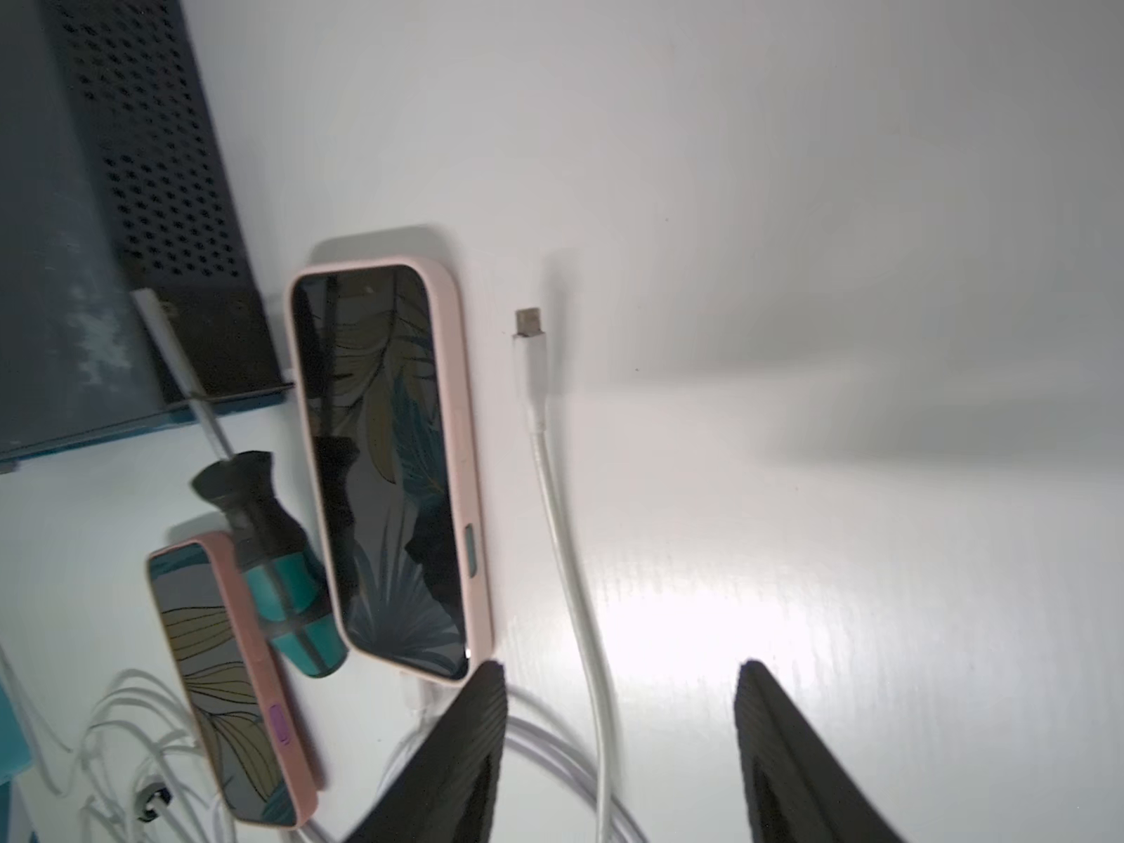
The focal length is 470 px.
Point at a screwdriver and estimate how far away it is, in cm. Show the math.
Position in the image: (275, 560)
Edges: (143, 288), (330, 672)
Apparent size = √((330 − 143)² + (672 − 288)²) = 427 px
Actual size ≈ 15.6 cm
Distance = focal length × actual size ÷ apparent size = 470 × 15.6 ÷ 427 = 17.2 cm
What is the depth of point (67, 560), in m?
0.330
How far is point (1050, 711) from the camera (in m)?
0.117
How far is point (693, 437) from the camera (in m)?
0.140
